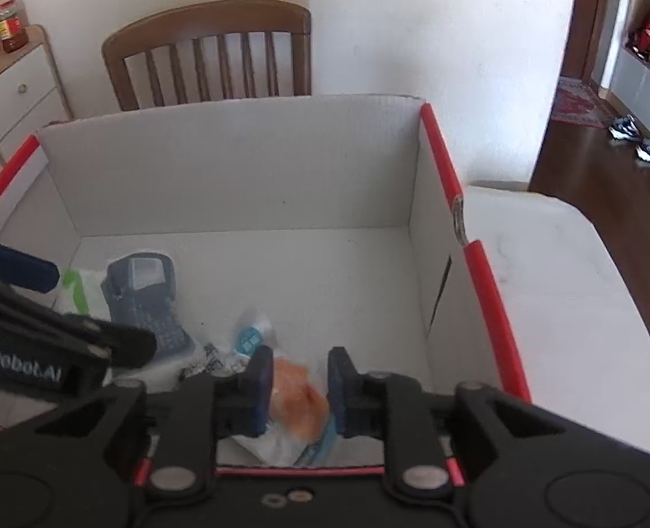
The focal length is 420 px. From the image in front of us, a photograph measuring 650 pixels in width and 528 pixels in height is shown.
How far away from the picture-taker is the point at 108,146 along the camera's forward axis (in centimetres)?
26.5

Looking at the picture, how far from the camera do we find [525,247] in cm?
31.4

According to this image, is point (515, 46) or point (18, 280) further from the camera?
point (515, 46)

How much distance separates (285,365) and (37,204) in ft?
0.693

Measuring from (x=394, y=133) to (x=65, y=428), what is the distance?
0.812ft

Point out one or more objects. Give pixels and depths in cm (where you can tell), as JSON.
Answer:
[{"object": "orange packet", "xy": [296, 397], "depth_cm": 21.8}, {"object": "white table", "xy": [569, 299], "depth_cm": 27.9}, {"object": "box", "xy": [230, 162], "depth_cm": 28.1}, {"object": "dark packet", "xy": [150, 305]}]

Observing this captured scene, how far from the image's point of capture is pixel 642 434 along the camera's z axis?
0.204m

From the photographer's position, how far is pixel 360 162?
28.3 cm

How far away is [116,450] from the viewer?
65 mm

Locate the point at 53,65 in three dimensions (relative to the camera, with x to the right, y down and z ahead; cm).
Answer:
(-70.7, -52.2, 87.2)

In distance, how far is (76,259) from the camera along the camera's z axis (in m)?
0.309

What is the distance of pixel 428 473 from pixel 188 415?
0.146 feet

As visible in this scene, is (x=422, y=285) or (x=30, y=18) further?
(x=30, y=18)

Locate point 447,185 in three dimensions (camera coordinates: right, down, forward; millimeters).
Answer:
(61, -39, 204)

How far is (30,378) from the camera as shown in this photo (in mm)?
92

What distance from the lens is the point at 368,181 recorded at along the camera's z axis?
0.293 meters

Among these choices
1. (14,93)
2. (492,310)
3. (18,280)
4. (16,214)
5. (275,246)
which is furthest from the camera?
(14,93)

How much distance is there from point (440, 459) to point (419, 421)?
14mm
